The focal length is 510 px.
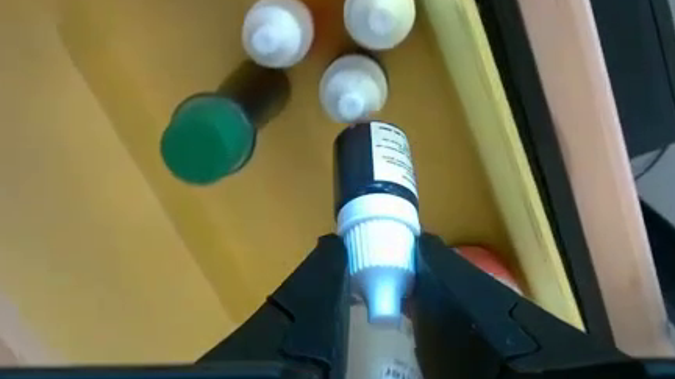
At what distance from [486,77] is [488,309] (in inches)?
1.98

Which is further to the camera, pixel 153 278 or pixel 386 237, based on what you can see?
pixel 153 278

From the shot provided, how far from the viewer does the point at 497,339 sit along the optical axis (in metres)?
0.065

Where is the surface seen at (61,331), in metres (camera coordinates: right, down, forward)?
(-0.117, 0.060, 0.216)

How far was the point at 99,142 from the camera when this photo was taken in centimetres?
18.0

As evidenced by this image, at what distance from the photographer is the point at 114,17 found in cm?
16.1

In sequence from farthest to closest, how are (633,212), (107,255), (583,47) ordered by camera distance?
1. (107,255)
2. (633,212)
3. (583,47)

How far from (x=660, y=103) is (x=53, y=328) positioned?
537 millimetres

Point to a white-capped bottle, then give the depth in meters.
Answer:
(375,233), 0.101 meters

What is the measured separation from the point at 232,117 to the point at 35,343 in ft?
0.575

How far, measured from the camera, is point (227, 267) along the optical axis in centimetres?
19.7

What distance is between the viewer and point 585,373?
1.84 inches

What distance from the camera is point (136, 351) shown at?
21.7 centimetres

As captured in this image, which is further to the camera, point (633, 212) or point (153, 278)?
point (153, 278)

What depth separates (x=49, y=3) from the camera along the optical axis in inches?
6.33

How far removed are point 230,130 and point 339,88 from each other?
29 millimetres

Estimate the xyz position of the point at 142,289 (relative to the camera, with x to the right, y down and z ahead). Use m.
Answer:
(-0.078, 0.040, 0.204)

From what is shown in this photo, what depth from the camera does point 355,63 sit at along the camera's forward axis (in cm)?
12.1

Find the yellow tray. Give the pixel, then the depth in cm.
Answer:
[49,150], 18.2 cm
